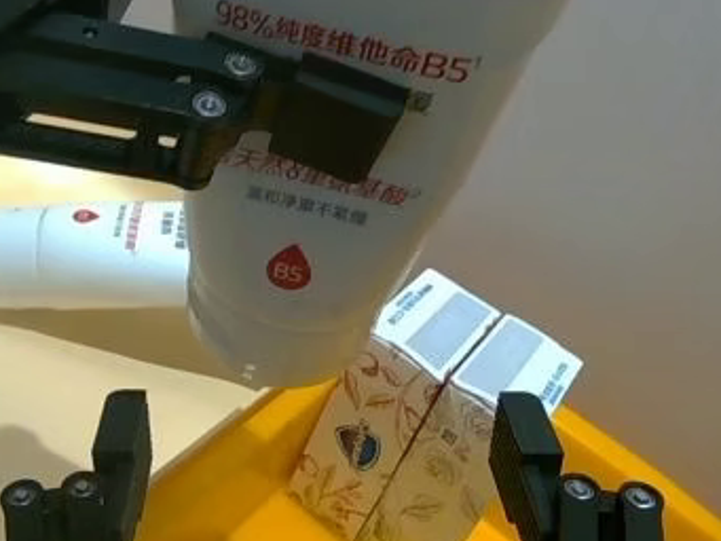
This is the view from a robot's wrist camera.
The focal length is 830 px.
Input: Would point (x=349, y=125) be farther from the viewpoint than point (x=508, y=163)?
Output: no
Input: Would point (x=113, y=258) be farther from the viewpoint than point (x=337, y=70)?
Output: yes
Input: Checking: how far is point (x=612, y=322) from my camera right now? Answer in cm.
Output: 37.4 cm
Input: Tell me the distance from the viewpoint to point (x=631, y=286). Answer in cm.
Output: 36.4 cm
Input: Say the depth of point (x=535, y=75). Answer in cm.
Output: 35.3 cm
